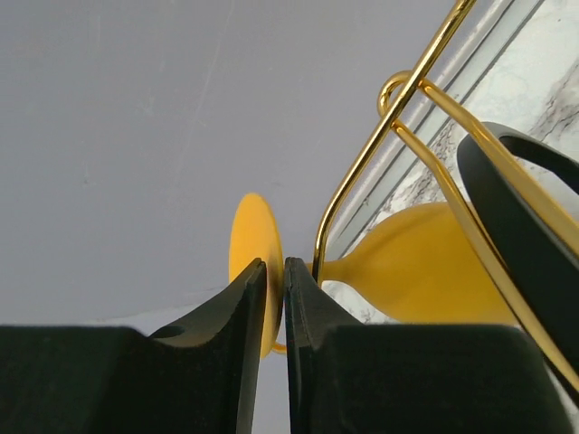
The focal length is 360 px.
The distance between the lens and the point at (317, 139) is 0.372 m.
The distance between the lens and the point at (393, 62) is 0.338 m.
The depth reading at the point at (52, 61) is 0.220 m.
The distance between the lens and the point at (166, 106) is 0.274 m.
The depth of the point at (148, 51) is 0.240 m.
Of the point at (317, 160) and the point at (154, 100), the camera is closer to the point at (154, 100).
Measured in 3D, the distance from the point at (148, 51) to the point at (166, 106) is 0.044 m.
